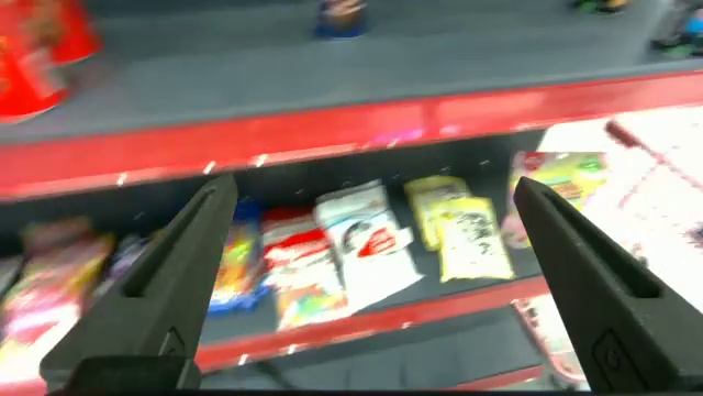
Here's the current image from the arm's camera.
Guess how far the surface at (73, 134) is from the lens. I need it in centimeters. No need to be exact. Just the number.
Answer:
30
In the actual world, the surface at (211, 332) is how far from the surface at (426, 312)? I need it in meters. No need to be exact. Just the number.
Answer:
0.38
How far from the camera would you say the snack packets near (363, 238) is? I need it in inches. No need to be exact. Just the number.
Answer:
27
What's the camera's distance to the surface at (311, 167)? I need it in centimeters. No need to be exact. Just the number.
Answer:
75
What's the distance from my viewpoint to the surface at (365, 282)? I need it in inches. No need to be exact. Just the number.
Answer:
25
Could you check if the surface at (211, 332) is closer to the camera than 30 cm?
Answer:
no
